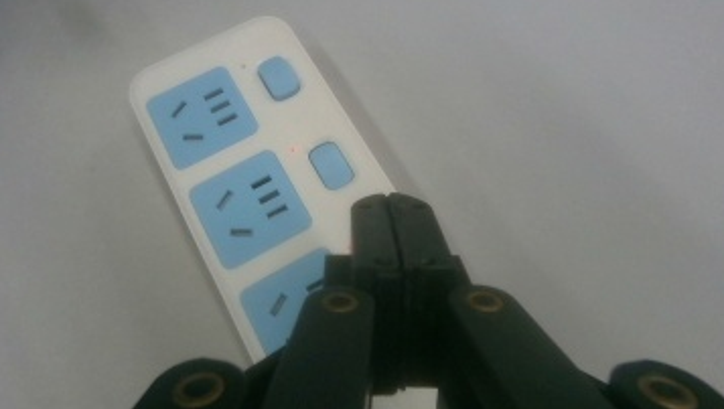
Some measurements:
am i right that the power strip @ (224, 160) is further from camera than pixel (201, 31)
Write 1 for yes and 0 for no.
0
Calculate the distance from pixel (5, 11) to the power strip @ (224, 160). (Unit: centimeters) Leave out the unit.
15.4
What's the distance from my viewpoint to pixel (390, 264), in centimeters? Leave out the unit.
8.5
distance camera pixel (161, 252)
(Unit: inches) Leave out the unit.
7.0
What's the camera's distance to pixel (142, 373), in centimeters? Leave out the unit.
16.4
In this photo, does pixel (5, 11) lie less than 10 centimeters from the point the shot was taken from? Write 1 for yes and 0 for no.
0
